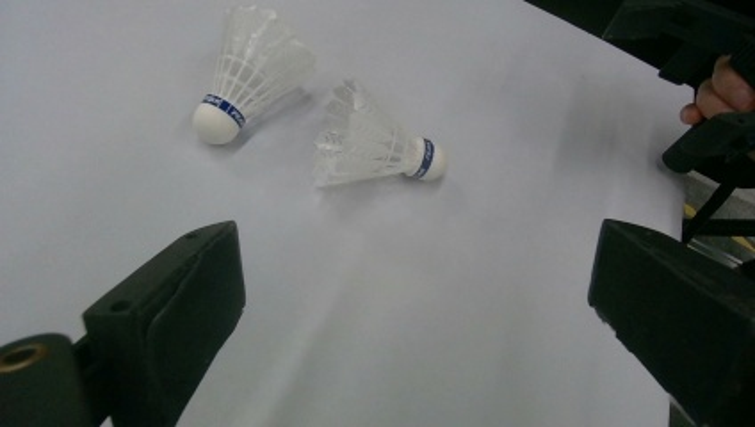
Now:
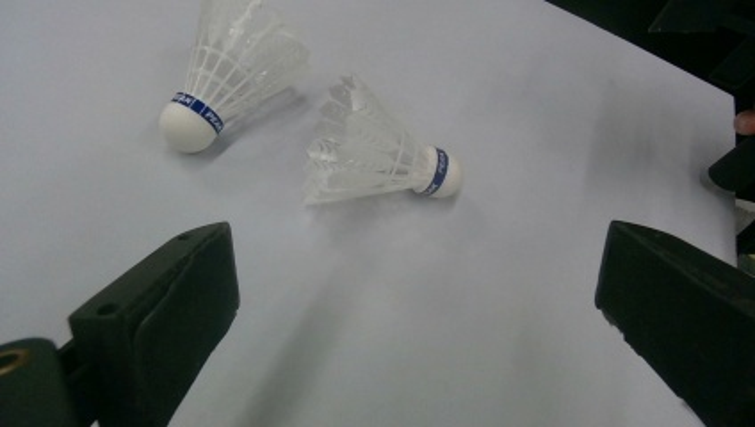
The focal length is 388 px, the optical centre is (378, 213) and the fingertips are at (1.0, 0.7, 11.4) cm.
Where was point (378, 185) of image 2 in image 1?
[375, 170]
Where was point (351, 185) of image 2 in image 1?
[353, 170]
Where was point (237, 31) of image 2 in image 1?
[256, 42]
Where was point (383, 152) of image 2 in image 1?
[380, 142]
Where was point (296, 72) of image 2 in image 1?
[304, 75]
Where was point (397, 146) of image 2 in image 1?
[391, 138]
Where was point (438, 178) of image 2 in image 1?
[426, 164]
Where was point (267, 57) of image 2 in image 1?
[281, 64]
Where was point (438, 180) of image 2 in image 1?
[425, 165]
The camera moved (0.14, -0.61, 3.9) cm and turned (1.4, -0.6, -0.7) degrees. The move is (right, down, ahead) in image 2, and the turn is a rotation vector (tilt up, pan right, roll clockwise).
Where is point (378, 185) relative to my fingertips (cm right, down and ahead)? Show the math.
In image 1: (375, 170)
Lens distortion: small
With the camera's turn undone = (375, 170) rotated by (-1.4, 0.6, 0.7) degrees = (380, 180)
Parallax in y = 180 - 185 = -5 px, too small to triangulate
Depth by eye: about 18.8 cm
Right of the camera = (x - centre x) * depth / focal length = (378 - 378) * 18.8 / 388 = 0.0 cm
Down from the camera = (y - centre y) * depth / focal length = (185 - 213) * 18.8 / 388 = -1.4 cm
Offset = (right, down, depth) - fingertips = (0.0, -1.4, 18.8) - (1.0, 0.7, 11.4) = (-1.0, -2.1, 7.4) cm
Is that point where the fingertips would close? no
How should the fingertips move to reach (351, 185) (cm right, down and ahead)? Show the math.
In image 1: (353, 170)
Lens distortion: small
With the camera's turn undone = (353, 170) rotated by (-1.4, 0.6, 0.7) degrees = (358, 179)
Parallax in x = 358 - 351 = 7 px, too small to triangulate
Depth by eye: about 17.7 cm
Right of the camera = (x - centre x) * depth / focal length = (351 - 378) * 17.7 / 388 = -1.2 cm
Down from the camera = (y - centre y) * depth / focal length = (185 - 213) * 17.7 / 388 = -1.3 cm
Offset = (right, down, depth) - fingertips = (-1.2, -1.3, 17.7) - (1.0, 0.7, 11.4) = (-2.2, -2.0, 6.3) cm
Is that point where the fingertips would close? no
